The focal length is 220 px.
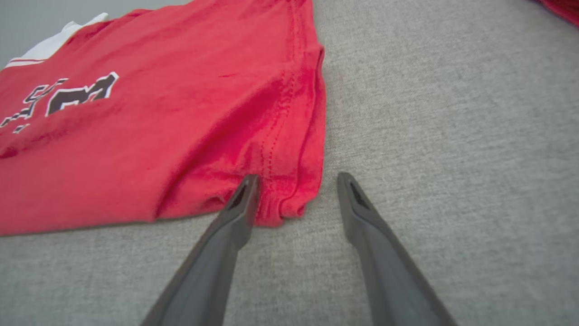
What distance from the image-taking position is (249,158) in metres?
0.105

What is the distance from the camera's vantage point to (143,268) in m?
0.098

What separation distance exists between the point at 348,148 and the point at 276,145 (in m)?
0.033

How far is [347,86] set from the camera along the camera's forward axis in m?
0.121

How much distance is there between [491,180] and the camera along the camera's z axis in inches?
3.34

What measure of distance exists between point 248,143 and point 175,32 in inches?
5.72

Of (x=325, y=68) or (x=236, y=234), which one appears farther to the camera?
(x=325, y=68)

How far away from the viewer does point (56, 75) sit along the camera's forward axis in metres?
0.210

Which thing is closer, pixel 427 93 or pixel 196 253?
pixel 196 253

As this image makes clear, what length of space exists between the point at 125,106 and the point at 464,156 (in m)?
0.184

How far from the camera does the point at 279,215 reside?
93 millimetres

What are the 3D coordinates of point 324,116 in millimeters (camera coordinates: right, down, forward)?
(18, -22, 109)

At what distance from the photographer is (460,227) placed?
0.080 metres

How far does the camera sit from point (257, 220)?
9.6 centimetres

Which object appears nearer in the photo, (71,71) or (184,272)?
(184,272)

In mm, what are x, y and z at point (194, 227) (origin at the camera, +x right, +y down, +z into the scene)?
(-43, 30, 103)

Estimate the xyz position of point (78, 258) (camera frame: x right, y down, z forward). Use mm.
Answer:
(-106, 49, 108)

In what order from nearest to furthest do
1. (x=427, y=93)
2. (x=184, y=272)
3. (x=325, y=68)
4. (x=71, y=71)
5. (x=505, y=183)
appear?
(x=184, y=272), (x=505, y=183), (x=427, y=93), (x=325, y=68), (x=71, y=71)

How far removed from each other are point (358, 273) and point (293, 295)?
0.083 ft

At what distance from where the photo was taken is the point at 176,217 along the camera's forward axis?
10.5 centimetres

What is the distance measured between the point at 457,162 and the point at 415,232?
3.5 cm

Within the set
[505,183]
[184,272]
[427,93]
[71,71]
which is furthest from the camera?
[71,71]

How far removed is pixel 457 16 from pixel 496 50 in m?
0.036
